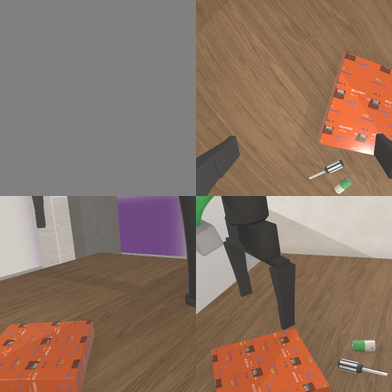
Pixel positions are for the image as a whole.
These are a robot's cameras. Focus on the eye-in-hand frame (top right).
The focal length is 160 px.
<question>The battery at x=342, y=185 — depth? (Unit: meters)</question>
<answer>0.385 m</answer>
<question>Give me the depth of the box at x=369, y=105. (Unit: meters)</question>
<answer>0.311 m</answer>
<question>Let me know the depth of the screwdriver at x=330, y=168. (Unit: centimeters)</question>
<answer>37.9 cm</answer>
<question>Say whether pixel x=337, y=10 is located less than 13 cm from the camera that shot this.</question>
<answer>no</answer>
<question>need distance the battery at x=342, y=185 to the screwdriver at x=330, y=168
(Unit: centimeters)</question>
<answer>7.3 cm</answer>
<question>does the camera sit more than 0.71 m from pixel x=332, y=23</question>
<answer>no</answer>
